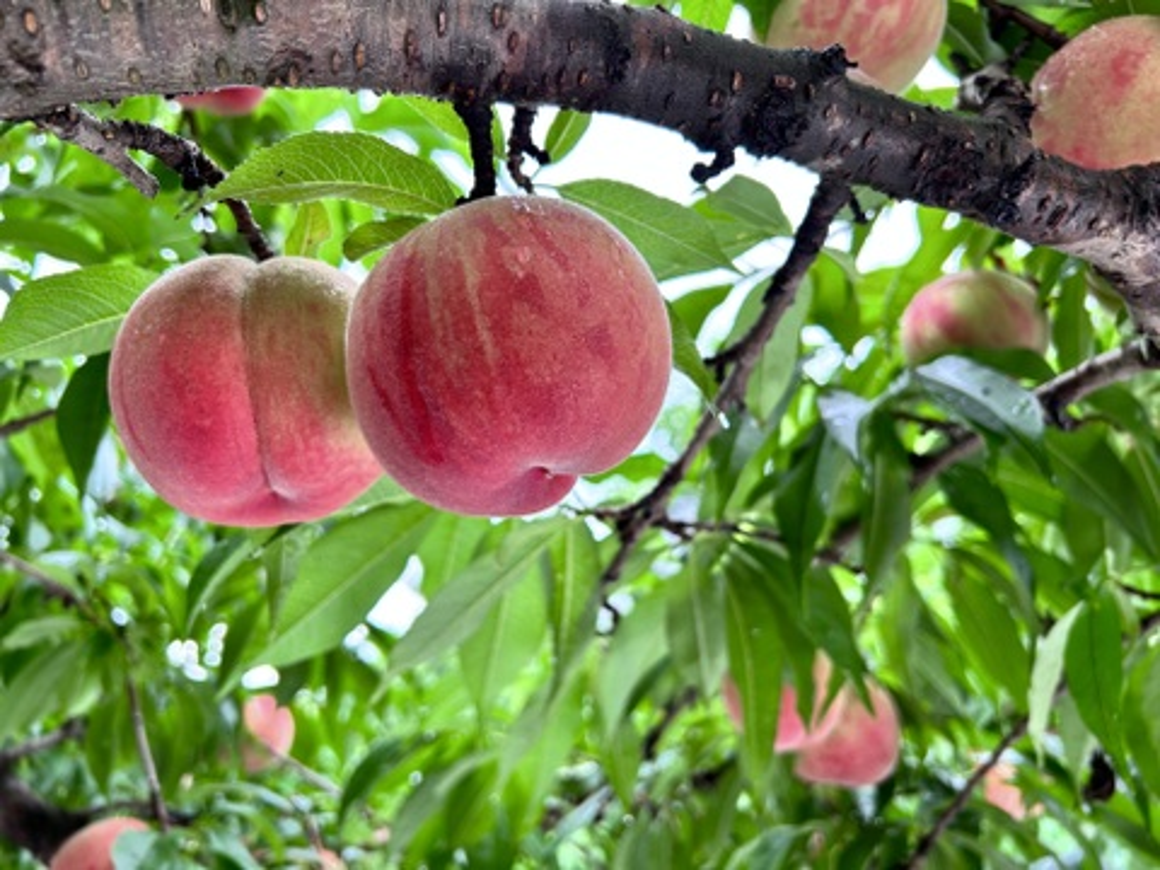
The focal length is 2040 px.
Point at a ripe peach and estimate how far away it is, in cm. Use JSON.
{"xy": [506, 354], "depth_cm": 46.5}
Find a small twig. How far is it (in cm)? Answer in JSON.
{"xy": [738, 375], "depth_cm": 67.4}
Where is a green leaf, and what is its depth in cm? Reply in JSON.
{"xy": [339, 175], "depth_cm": 50.8}
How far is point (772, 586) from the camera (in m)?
0.760
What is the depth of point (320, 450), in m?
0.528
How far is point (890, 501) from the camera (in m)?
0.695
